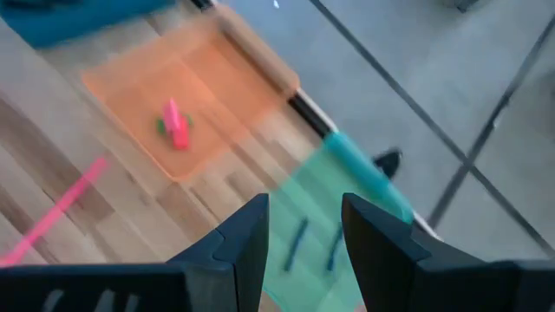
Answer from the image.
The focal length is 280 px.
How far must the arm move sideways so the gripper is aligned with the orange bin at (x=121, y=87)? In metres, please. Tell me briefly. -> 0.256 m to the left, more or less.
Which way must you shift to be aligned with the green eraser at (x=160, y=127): left or right? Answer in a sentence. -> For the green eraser at (x=160, y=127), it's left.
Is the orange bin at (x=121, y=87) beyond where the jaws end up after a 0.15 m advance along their pointing direction? Yes or no? -> Yes
